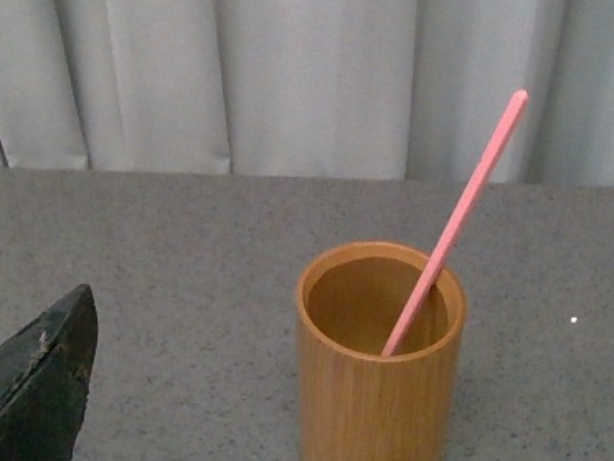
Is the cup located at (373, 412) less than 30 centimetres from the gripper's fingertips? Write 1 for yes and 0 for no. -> 1
